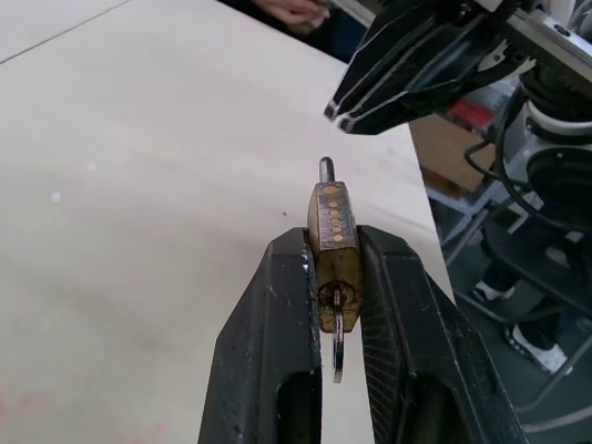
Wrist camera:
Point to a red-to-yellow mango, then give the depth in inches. I don't see any red-to-yellow mango in this image.
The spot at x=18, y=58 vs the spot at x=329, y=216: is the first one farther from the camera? yep
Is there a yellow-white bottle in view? nope
